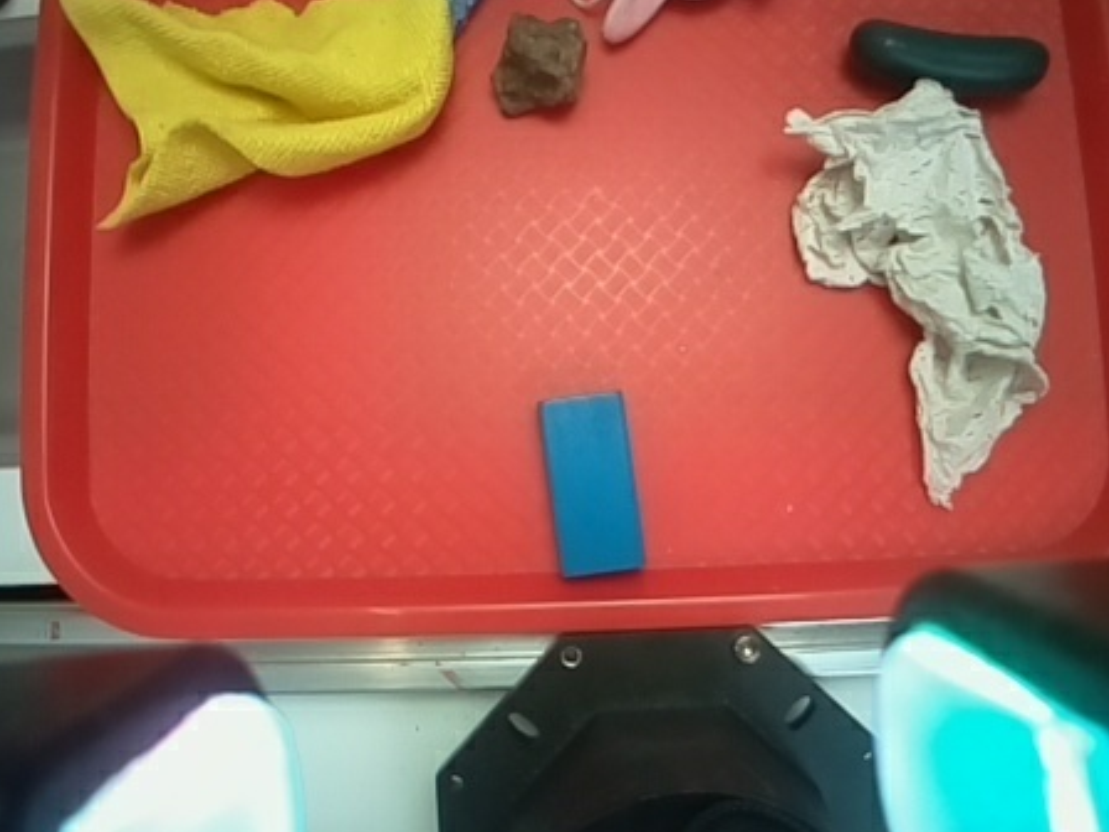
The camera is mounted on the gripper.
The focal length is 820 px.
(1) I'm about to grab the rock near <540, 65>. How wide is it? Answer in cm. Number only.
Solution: 3.2
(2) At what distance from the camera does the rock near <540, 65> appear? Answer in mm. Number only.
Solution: 279
